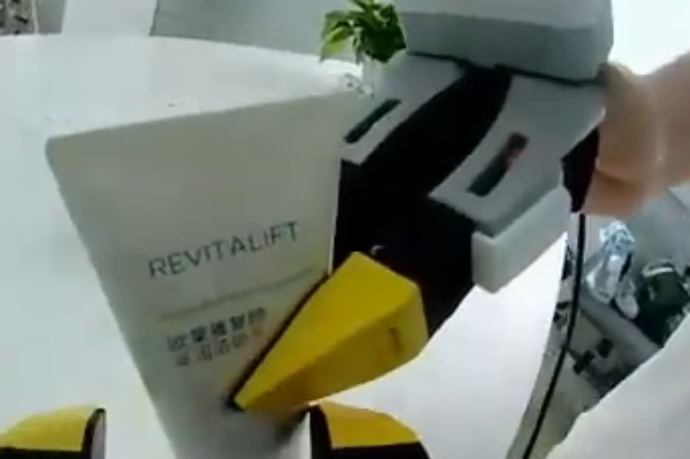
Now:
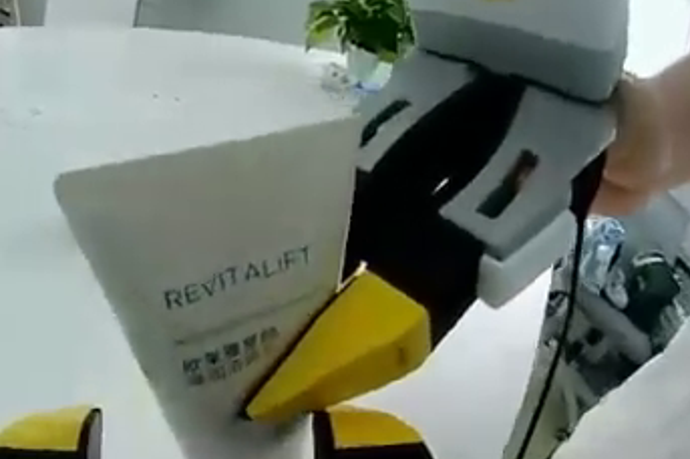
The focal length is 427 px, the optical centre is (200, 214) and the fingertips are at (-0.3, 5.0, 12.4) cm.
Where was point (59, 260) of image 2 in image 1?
[69, 265]
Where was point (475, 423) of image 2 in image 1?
[478, 433]
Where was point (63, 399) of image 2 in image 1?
[68, 402]
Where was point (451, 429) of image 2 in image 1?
[454, 441]
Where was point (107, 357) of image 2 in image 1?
[115, 363]
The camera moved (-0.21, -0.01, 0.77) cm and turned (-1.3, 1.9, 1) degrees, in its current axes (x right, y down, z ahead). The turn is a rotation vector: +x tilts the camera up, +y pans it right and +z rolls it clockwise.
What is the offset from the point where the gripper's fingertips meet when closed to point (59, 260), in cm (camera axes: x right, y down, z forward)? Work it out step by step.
Same point in image 1: (69, 265)
Lens distortion: small
Without the rotation = (69, 265) rotated by (1.3, -1.9, -1) degrees = (55, 258)
Disparity in x = 55 − 59 = -4 px, too small to triangulate
Estimated depth ≈ 29.5 cm
Right of the camera ≈ -10.2 cm
Down from the camera ≈ 3.3 cm
Offset = (right, down, depth) − fingertips = (-10.2, 3.3, 29.5) − (-0.3, 5.0, 12.4) = (-9.9, -1.7, 17.1) cm
Between the fingers? no
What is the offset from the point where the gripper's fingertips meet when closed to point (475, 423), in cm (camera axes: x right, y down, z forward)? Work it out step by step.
Same point in image 1: (478, 433)
Lens distortion: too large to triangulate
Estimated depth ≈ 23.5 cm
Right of the camera ≈ 20.1 cm
Down from the camera ≈ 15.2 cm
Offset = (right, down, depth) − fingertips = (20.1, 15.2, 23.5) − (-0.3, 5.0, 12.4) = (20.4, 10.2, 11.1) cm
Between the fingers? no
